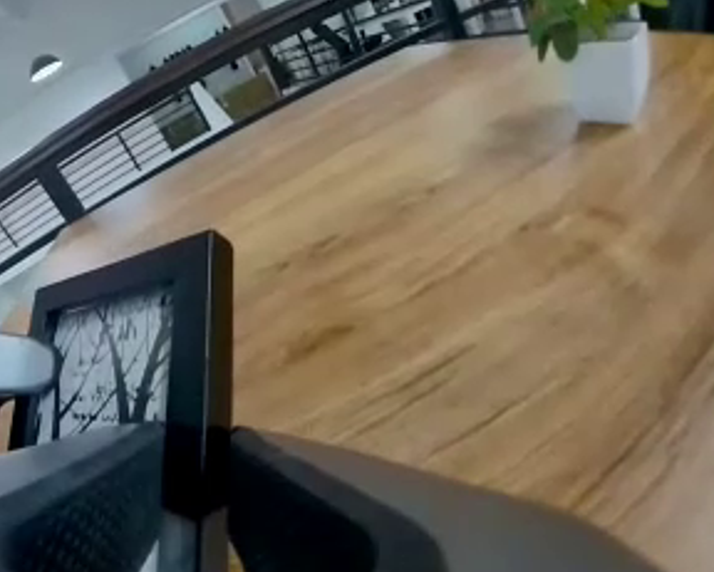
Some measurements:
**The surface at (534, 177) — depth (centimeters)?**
Approximately 27.6 cm.

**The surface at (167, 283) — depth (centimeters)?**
Approximately 11.5 cm.

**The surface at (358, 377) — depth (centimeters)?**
Approximately 18.6 cm.

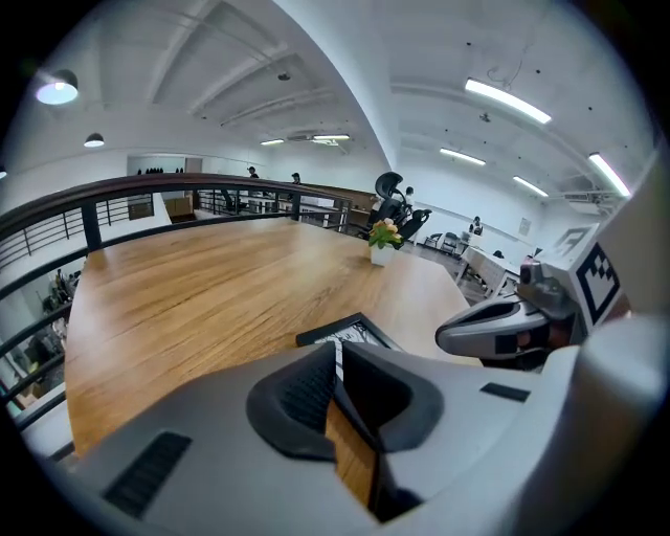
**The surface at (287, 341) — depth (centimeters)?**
Approximately 18.2 cm.

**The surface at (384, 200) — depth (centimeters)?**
Approximately 81.8 cm.

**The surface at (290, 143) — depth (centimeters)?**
Approximately 479.9 cm.

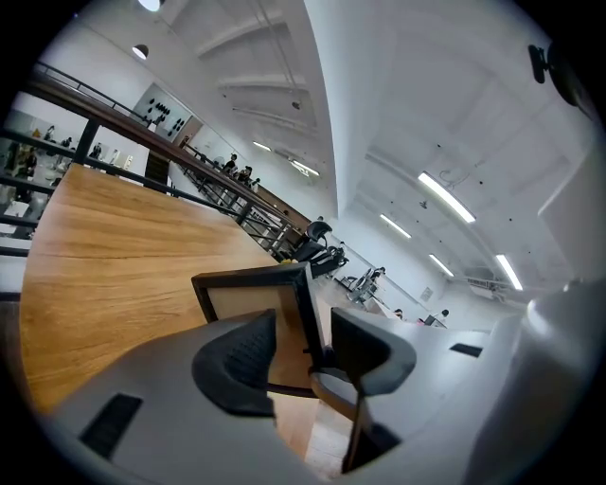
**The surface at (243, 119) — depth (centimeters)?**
Approximately 449.0 cm.

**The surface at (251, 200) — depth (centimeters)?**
Approximately 123.2 cm.

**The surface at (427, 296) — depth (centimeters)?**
Approximately 446.3 cm.

